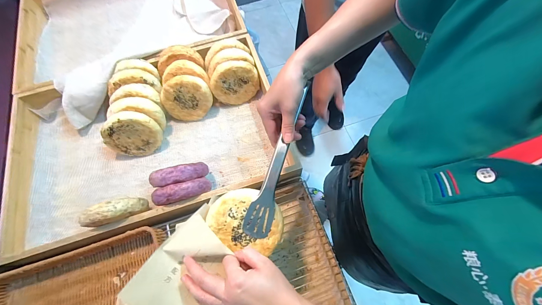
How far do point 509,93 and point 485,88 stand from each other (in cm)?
1.8

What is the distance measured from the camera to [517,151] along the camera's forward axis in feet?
0.536

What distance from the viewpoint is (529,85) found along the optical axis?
151 mm

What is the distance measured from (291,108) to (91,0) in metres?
0.902

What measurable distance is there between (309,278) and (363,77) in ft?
4.522

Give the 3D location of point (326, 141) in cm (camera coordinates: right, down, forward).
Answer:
(33.6, -6.7, 146.2)

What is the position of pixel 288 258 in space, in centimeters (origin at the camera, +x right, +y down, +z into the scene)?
(3.6, 22.4, 51.2)

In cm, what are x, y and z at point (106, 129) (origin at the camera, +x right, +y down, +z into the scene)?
(-36.0, -5.0, 53.0)

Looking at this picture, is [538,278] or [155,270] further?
[155,270]

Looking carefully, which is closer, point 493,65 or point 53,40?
point 493,65

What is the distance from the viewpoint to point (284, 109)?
0.380 m

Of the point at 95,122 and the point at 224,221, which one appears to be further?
the point at 95,122

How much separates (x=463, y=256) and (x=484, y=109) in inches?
4.34

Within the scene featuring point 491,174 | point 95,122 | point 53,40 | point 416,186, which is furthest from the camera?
point 53,40

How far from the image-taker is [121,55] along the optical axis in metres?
0.731

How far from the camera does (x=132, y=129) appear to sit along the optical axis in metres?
0.540

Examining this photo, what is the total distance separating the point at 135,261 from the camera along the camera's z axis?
18.43 inches

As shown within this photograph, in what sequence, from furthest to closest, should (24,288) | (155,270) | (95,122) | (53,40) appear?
1. (53,40)
2. (95,122)
3. (24,288)
4. (155,270)

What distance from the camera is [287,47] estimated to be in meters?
1.764

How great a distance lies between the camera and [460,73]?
0.199 m

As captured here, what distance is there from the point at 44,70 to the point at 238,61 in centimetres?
58.9

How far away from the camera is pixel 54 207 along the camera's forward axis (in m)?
0.558

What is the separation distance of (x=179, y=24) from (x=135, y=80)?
32.4 centimetres
